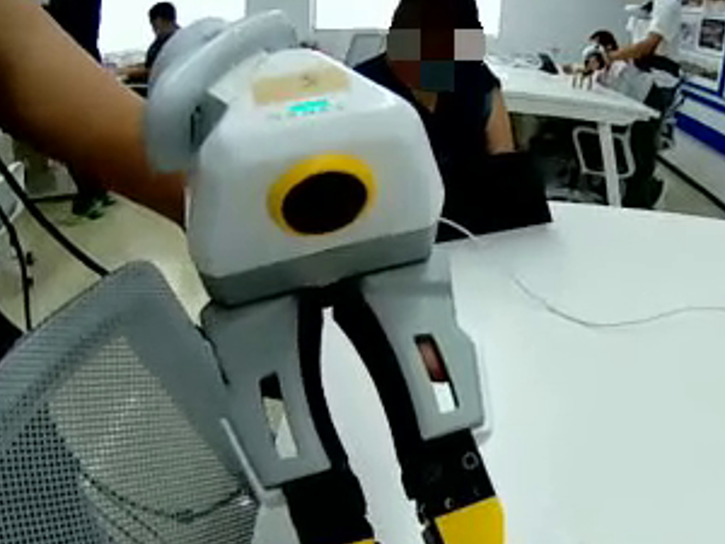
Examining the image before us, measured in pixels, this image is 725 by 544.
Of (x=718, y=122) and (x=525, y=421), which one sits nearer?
(x=525, y=421)

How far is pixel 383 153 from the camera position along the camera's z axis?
125 millimetres

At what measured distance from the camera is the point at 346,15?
13.549ft

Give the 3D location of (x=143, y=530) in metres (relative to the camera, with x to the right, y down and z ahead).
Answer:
(-0.138, 0.150, 0.259)

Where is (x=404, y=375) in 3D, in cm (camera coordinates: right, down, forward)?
(1.3, 3.1, 15.2)

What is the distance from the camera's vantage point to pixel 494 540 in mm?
127

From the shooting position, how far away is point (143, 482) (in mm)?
272

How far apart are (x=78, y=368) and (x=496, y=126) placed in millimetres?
1090

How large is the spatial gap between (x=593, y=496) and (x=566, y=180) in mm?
2331

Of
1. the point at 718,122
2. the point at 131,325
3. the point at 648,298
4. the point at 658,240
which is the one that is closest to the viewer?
the point at 131,325

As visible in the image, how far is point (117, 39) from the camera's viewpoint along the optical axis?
14.054 feet

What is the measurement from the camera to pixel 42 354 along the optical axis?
9.07 inches

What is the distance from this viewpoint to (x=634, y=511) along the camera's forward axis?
281 mm

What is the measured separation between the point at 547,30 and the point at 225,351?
182.88 inches

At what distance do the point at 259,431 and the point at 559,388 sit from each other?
32.5cm

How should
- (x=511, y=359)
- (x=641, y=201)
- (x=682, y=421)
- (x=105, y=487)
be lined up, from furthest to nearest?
(x=641, y=201) > (x=511, y=359) > (x=682, y=421) > (x=105, y=487)

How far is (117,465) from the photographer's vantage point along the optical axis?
10.21 inches

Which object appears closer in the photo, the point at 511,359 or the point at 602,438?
the point at 602,438

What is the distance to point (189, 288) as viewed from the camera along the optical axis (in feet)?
7.03

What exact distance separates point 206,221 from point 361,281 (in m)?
0.06

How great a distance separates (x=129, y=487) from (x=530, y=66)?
3.49m

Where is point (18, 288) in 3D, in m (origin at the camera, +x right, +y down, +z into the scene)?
(-1.778, 0.039, 2.180)

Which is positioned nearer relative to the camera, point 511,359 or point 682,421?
point 682,421
